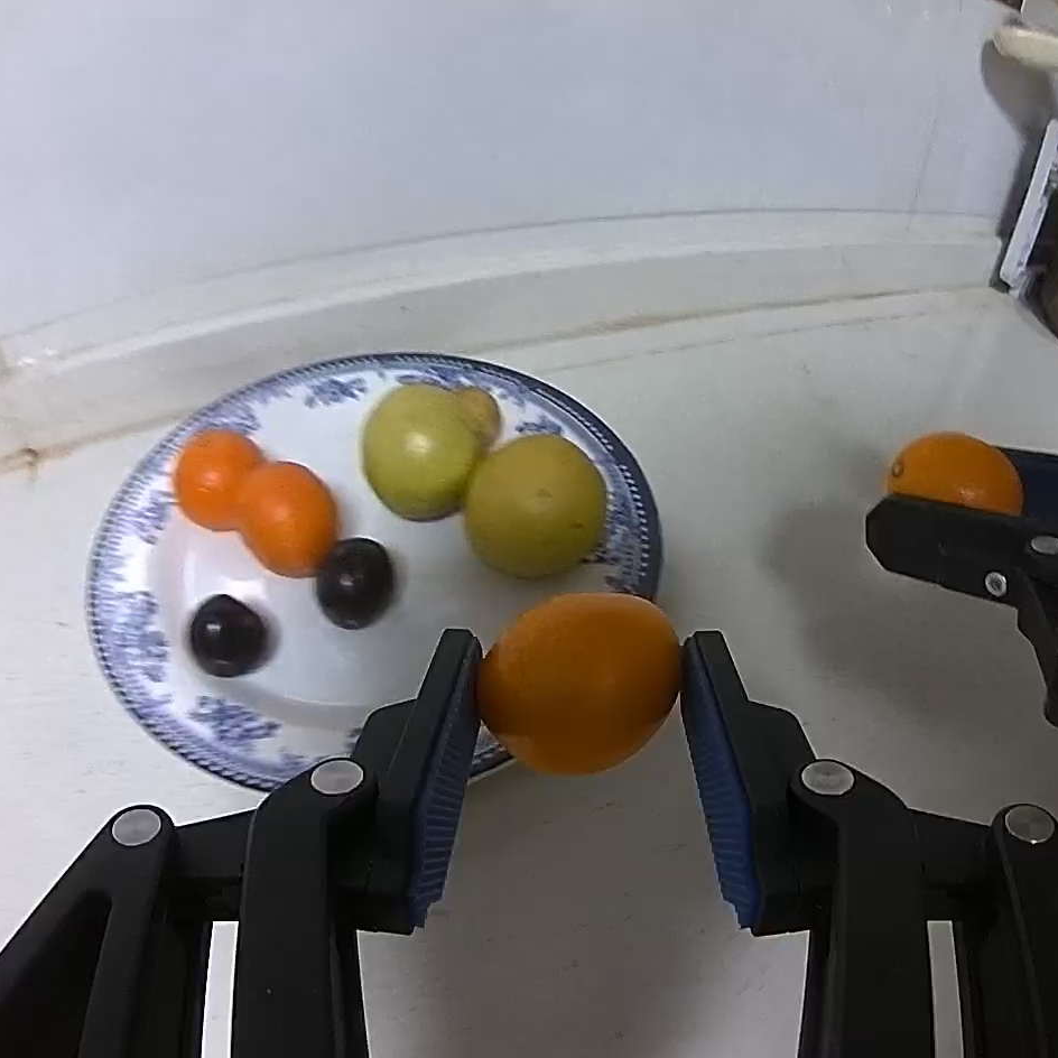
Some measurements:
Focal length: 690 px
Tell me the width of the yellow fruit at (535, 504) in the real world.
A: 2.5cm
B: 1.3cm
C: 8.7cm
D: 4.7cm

D: 4.7cm

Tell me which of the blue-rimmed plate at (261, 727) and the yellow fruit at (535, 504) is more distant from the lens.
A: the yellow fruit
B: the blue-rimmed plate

A: the yellow fruit

